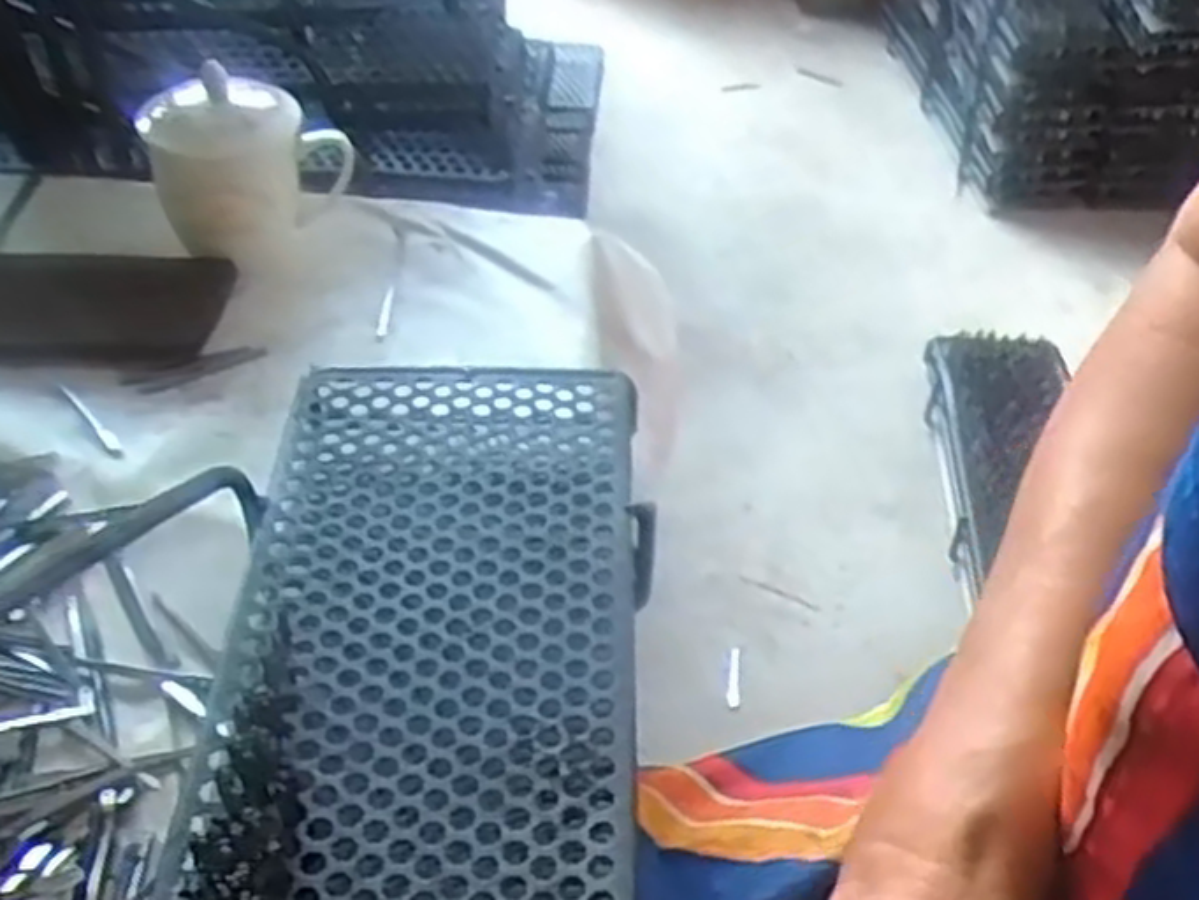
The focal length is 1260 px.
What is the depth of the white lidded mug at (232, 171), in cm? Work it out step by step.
Endpoints: (136, 113), (290, 244)
Real size ≈ 11.8 cm
Size in the image = √((290 − 136)² + (244 − 113)²) = 202 px
Distance = focal length × real size ÷ size in the image = 1260 × 11.8 ÷ 202 = 73.6 cm
